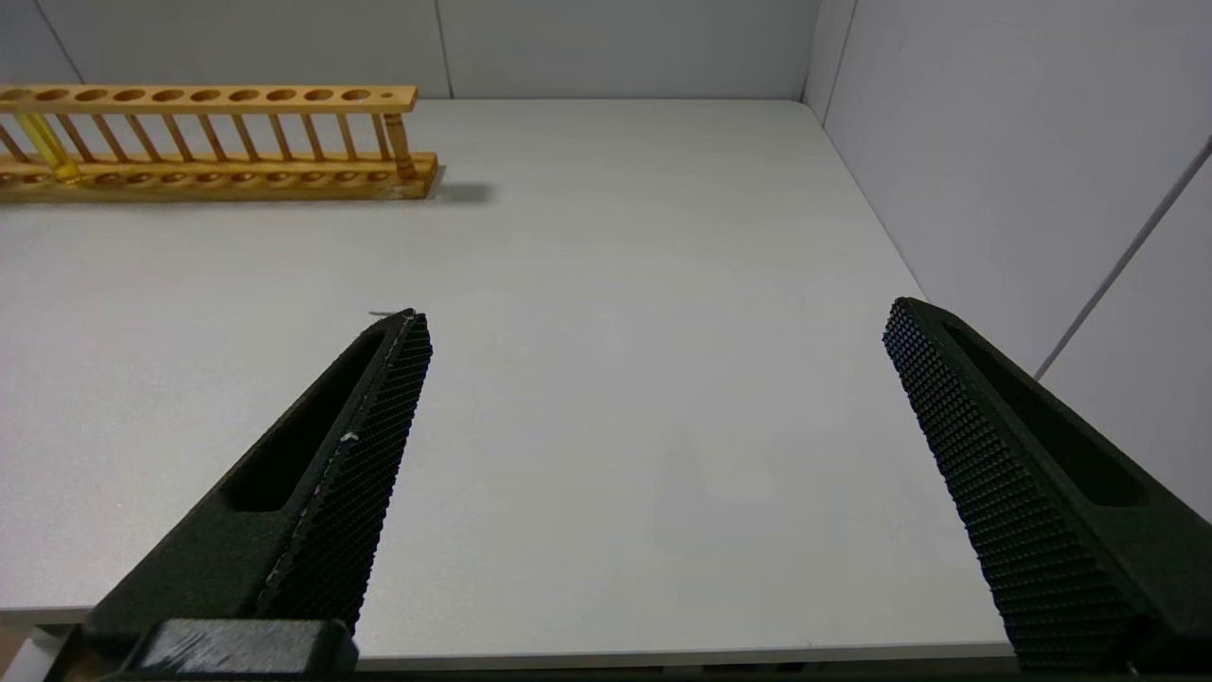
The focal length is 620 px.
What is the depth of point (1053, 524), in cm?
7.7
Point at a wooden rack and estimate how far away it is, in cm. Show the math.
Position in the image: (183, 173)
Edge pixels: (218, 87), (218, 200)
Span in pixels = 200 − 87 = 113 px
True span ≈ 9.3 cm
Distance from the camera = focal length × true span ÷ span in pixels = 620 × 9.3 ÷ 113 = 51.0 cm
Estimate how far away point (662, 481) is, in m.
0.329
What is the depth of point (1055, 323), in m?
0.360
